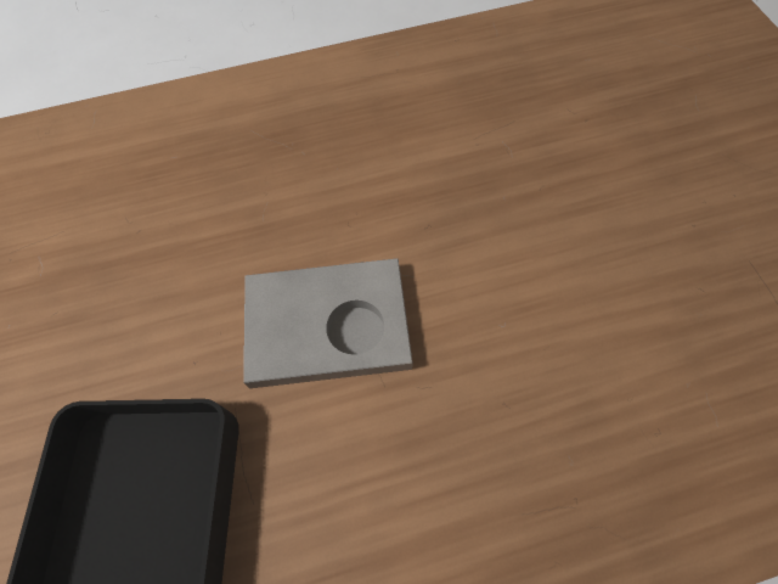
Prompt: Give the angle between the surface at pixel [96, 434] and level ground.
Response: 0 degrees.

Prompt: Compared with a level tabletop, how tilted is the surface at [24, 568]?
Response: 90 degrees.

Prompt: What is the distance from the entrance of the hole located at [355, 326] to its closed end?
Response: 1.0 centimetres.

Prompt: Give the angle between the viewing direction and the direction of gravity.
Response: 26 degrees.

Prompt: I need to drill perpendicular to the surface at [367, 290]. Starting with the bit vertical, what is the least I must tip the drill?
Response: 0 degrees.

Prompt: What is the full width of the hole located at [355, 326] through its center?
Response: 2.9 centimetres.

